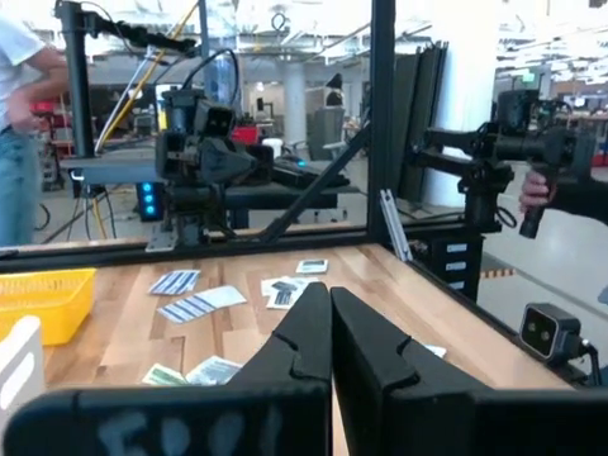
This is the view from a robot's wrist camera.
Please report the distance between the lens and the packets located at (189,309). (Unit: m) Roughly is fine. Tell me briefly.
The camera is 0.50 metres from the packets located at (189,309).
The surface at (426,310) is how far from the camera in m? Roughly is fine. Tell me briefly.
It's 0.49 metres away.
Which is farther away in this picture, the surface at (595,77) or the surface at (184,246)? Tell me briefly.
The surface at (595,77) is further away.
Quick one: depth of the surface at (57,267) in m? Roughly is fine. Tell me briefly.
Looks like 0.66 metres.
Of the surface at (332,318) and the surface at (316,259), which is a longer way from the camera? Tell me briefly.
I'd go with the surface at (316,259).
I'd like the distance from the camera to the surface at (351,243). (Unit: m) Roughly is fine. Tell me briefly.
I'd estimate 0.78 metres.
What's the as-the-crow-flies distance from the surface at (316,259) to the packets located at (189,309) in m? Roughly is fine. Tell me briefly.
The distance is about 0.23 metres.
